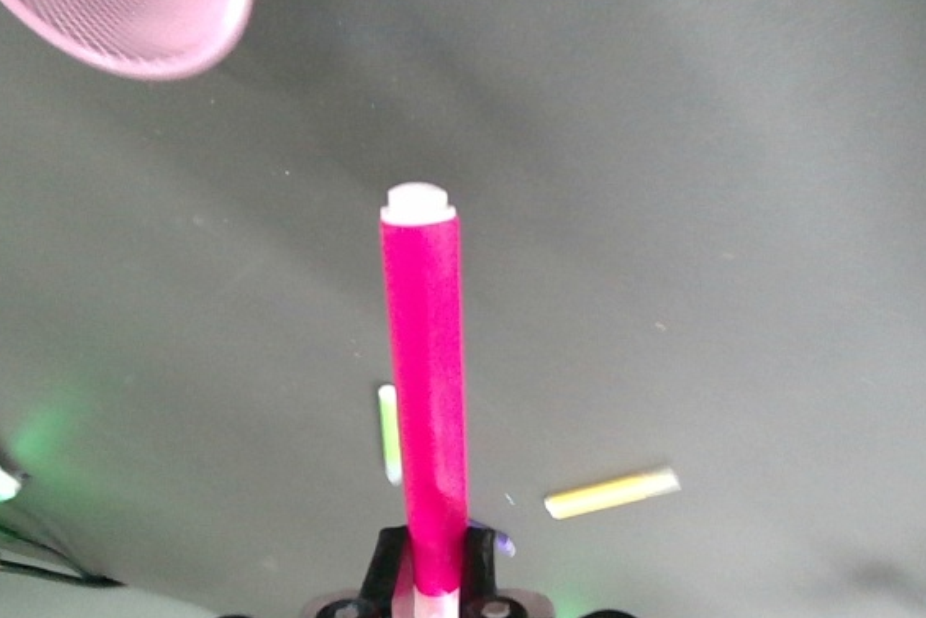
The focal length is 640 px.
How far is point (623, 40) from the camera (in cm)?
30.5
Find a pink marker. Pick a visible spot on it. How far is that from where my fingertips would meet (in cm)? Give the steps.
Where the fingertips would meet: at (438, 593), depth: about 16.4 cm
Pink marker: at (420, 223), depth: about 11.6 cm
Forward = object depth - fingertip depth = 11.6 - 16.4 = -4.8 cm
Right of the fingertips: about 0.0 cm
Down from the fingertips: about -8.6 cm
Straight-line distance = sqrt(forward^2 + right^2 + down^2) = sqrt((-4.8)^2 + 0.0^2 + (-8.6)^2) = 9.8 cm
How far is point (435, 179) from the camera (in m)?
0.36
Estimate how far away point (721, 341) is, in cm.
46.3
